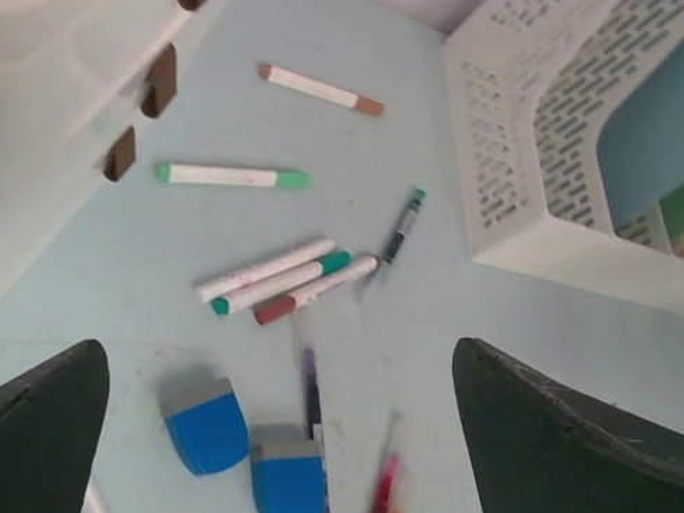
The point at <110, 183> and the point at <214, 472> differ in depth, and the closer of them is the point at <214, 472>.
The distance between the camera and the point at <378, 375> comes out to 46.4 centimeters.
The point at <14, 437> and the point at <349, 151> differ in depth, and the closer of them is the point at <14, 437>.
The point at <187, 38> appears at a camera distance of 33.8 centimeters.
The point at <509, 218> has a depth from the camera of 54.0 centimeters.
